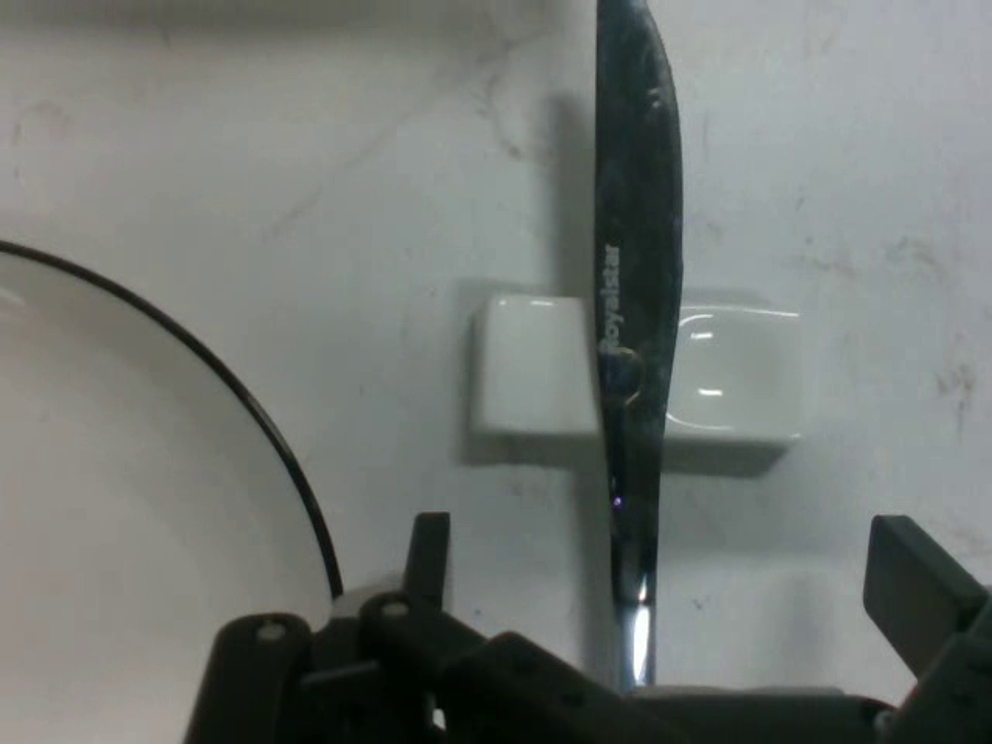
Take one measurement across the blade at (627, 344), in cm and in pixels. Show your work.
Physical size ≈ 1.6 cm
Edges: (599, 344), (675, 344)
Size in pixels = 675 − 599 = 76 px
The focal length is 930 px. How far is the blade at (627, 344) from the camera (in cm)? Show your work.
Distance = focal length × physical size ÷ size in pixels = 930 × 1.6 ÷ 76 = 19.6 cm
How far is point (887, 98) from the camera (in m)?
0.22
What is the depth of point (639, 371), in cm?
19.3
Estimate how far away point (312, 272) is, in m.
0.21
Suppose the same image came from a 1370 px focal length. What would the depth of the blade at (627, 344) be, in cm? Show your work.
Distance = focal length × physical size ÷ size in pixels = 1370 × 1.6 ÷ 76 = 28.8 cm
